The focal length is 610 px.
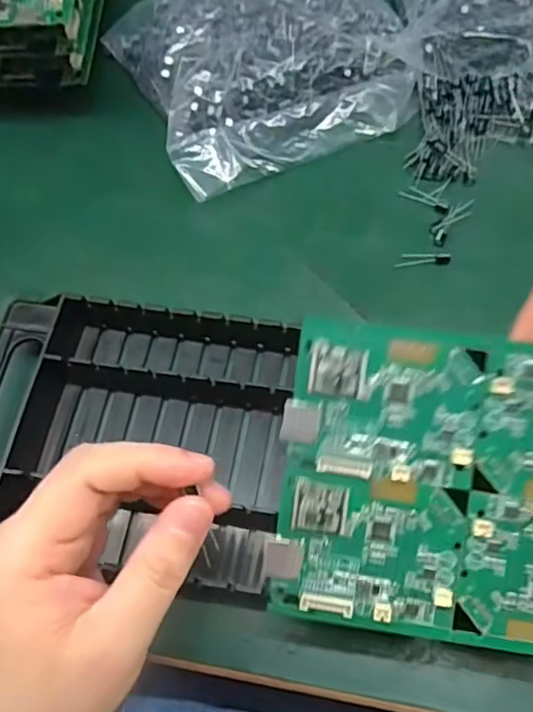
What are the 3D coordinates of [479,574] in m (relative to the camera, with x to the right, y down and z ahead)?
(0.081, 0.084, 0.220)

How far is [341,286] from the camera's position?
36.2 cm

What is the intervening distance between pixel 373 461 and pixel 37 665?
132 millimetres

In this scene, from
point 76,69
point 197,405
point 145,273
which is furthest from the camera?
point 76,69

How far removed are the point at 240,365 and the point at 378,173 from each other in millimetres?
157

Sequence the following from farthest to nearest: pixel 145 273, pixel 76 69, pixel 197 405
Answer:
pixel 76 69 → pixel 145 273 → pixel 197 405

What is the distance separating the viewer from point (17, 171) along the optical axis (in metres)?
0.43

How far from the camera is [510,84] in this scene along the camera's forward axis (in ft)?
1.33

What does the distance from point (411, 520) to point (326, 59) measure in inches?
11.52

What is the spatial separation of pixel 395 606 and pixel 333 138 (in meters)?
0.29

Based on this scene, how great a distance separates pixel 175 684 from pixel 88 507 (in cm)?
32.1

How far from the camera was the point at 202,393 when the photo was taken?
0.33 meters

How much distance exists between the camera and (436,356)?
229 mm

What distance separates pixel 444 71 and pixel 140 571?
37.1 cm

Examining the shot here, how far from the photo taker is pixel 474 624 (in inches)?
8.60

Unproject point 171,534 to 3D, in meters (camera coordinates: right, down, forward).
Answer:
(-0.030, 0.057, 0.191)

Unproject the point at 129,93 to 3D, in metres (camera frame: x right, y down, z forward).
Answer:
(-0.092, -0.177, 0.439)

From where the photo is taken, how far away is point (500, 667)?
0.26 meters

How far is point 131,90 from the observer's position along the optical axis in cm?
44.0

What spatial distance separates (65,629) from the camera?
184 mm

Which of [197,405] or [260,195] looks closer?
[197,405]
